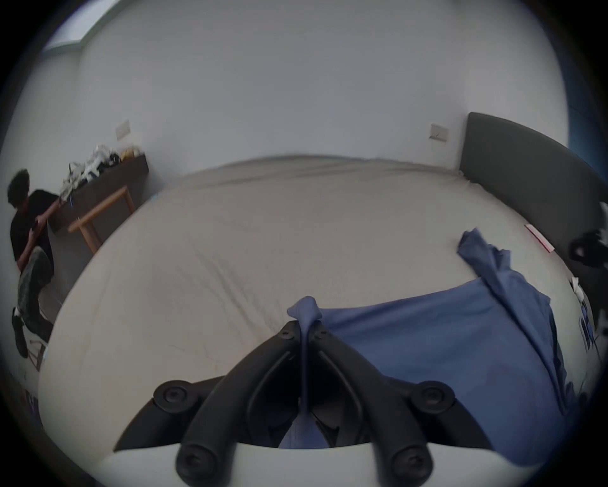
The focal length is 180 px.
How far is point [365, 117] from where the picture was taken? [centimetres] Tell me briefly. The z-distance from the camera to point [365, 117] is 83.5 cm.
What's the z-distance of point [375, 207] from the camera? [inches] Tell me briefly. Point [375, 207] lies at roughly 19.3 in from the camera.
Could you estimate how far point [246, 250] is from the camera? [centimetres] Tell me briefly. From the lens, point [246, 250] is about 35.8 cm away.
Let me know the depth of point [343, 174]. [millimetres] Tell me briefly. From where the picture was taken, point [343, 174] is about 730 mm away.
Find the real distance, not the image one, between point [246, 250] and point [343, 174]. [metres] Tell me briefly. In the real scene, point [246, 250] and point [343, 174] are separated by 0.567 m, point to point.
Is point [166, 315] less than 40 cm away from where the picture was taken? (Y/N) Y.
